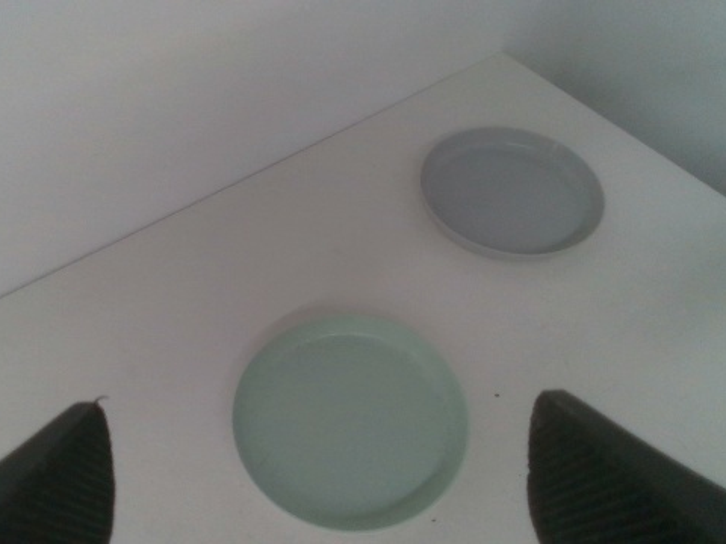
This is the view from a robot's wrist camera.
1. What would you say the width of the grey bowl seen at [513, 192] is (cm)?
I'd estimate 18.9 cm.
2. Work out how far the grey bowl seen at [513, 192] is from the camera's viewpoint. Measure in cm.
I'd say 73.4 cm.
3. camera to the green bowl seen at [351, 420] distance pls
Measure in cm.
Roughly 56.5 cm from the viewpoint.
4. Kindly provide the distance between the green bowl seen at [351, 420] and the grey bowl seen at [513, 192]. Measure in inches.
Estimated: 12.8 in.
